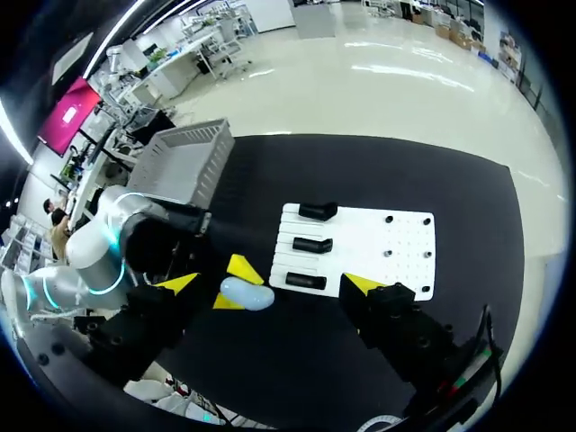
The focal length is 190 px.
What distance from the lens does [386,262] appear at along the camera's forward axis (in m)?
0.27

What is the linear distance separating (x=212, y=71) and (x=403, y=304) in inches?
152.20

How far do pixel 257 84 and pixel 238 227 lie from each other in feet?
7.62

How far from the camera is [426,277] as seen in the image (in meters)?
0.24

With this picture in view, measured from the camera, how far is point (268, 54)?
2442 mm

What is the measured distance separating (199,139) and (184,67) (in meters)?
3.72

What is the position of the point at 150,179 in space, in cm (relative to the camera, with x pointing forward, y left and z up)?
(54.0, 43.3, 10.5)

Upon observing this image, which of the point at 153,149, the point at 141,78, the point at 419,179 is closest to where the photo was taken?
the point at 419,179

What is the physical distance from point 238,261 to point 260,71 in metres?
2.86

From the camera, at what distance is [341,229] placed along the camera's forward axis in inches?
12.44

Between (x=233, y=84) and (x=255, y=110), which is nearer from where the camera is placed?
(x=255, y=110)

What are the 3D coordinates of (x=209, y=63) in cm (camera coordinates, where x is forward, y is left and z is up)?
(237.6, 116.7, 251.3)

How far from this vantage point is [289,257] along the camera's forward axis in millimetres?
324

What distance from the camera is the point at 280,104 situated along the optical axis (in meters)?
1.71

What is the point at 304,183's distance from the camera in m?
0.38

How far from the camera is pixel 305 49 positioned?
2.21m

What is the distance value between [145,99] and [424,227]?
4.62 meters

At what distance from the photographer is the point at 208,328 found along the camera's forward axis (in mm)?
314

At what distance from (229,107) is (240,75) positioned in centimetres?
89.9

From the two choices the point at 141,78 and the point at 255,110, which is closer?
the point at 255,110

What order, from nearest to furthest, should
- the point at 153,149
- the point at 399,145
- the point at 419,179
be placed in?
the point at 419,179
the point at 399,145
the point at 153,149

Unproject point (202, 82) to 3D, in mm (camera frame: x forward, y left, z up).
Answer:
(2673, 1346, 2313)

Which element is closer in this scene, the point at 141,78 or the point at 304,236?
the point at 304,236
